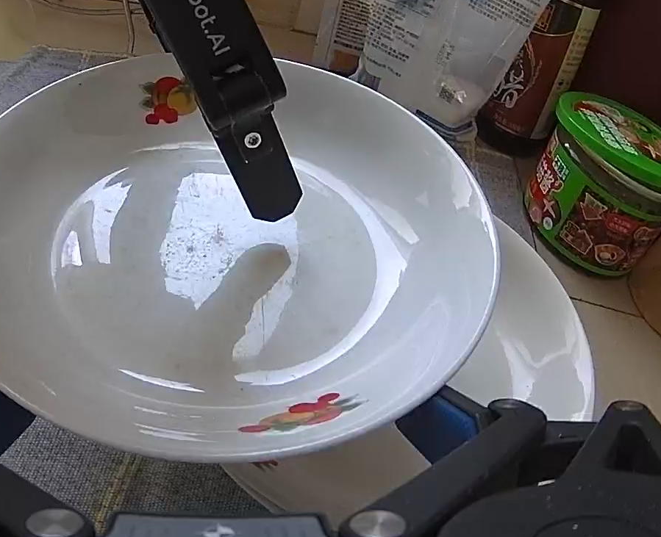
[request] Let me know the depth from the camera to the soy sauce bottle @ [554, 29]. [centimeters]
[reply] 32.3 cm
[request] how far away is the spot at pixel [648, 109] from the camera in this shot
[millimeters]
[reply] 356 mm
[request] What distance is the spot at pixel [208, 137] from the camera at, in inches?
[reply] 7.9 in
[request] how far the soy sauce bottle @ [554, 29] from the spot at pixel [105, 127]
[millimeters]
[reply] 296 mm
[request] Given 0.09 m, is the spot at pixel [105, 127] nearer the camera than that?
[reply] No
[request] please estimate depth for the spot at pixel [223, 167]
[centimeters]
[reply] 19.3 cm
